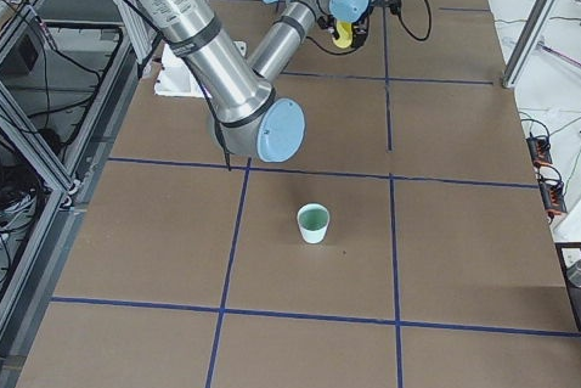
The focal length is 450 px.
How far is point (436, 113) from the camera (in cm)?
138.1
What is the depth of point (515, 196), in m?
1.200
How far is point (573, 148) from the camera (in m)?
1.432
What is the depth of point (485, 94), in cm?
142.4
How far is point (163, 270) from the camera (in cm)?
107.7
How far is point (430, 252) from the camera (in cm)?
110.7
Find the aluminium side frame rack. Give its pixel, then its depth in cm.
(13, 131), 175.9 cm
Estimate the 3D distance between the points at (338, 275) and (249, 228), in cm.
25.7
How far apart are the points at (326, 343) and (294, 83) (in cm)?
82.7
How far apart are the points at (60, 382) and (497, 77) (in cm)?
145.3
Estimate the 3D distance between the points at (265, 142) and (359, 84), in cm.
74.6
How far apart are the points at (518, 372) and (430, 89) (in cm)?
86.5
